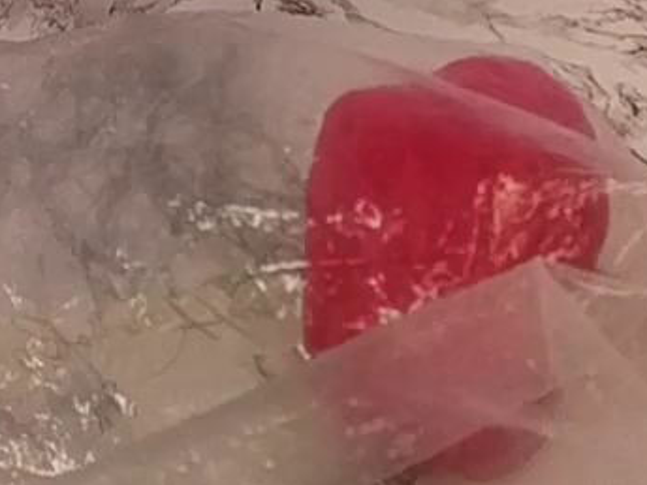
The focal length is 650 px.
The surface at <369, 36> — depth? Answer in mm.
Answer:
276 mm
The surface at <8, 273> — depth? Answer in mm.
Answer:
214 mm
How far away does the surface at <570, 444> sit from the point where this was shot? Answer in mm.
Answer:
145 mm
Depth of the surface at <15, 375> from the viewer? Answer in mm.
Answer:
186 mm
